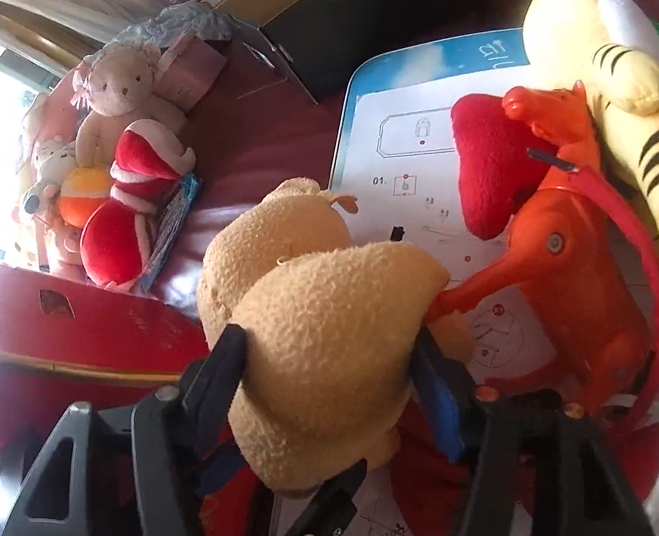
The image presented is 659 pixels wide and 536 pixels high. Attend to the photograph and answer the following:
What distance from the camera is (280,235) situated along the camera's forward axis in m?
0.16

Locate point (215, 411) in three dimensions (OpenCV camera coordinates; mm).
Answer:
(-33, 42, 81)

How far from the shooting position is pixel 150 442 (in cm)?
5.8

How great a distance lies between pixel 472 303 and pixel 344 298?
0.06 m

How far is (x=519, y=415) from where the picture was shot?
0.223 ft

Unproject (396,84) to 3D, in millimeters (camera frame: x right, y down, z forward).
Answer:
(63, -169, 256)

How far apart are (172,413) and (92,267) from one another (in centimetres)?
49.9

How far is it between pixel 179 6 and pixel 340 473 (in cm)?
116.9

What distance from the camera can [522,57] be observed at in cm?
18.9

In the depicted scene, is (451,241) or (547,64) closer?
(547,64)

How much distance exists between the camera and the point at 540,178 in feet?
0.40

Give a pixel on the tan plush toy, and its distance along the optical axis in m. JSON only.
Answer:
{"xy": [321, 352], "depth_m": 0.098}

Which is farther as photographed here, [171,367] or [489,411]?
[171,367]

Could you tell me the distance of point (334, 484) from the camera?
0.11m

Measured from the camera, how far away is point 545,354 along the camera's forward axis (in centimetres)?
14.6

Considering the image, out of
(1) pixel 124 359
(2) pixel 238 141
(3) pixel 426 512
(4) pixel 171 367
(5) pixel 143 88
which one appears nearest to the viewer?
(3) pixel 426 512

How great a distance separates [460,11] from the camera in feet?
0.87

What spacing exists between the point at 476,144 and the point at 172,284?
397 mm
